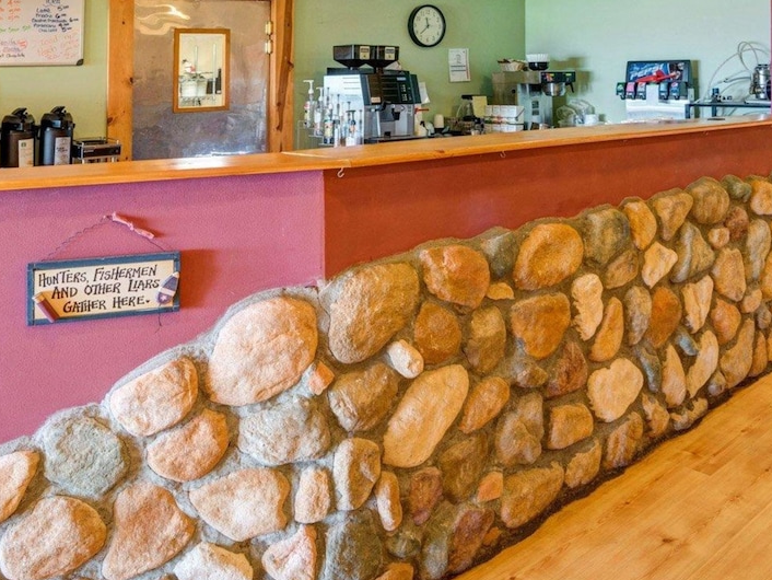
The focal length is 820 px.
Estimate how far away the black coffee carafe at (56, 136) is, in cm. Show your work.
Opposite edges: (57, 106), (56, 165)
Real span ≈ 27.3 cm
Span in the image = sqrt((57 - 56)^2 + (165 - 106)^2) = 59 px
Distance from the camera = focal length * real span / span in the image = 820 * 27.3 / 59 = 379.4 cm
